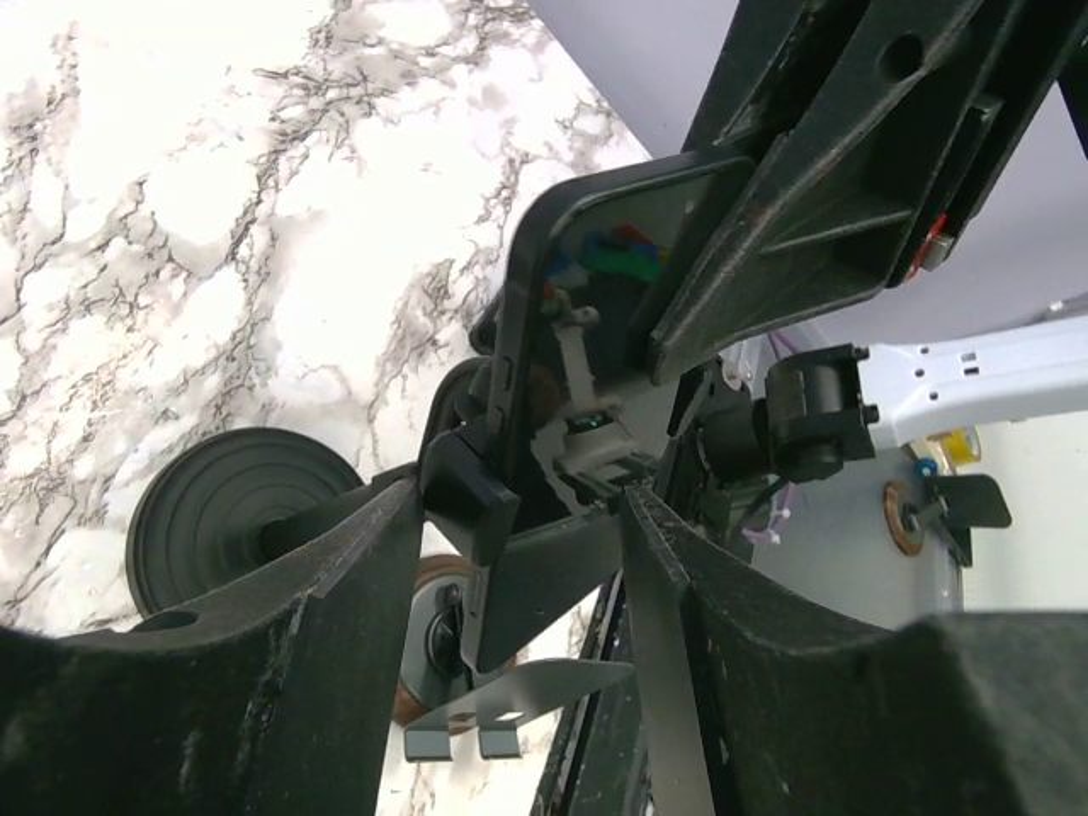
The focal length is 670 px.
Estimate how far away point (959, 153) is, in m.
0.16
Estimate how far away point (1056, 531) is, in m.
2.04
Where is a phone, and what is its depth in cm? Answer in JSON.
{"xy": [602, 245], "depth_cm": 12.2}
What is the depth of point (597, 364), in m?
0.14
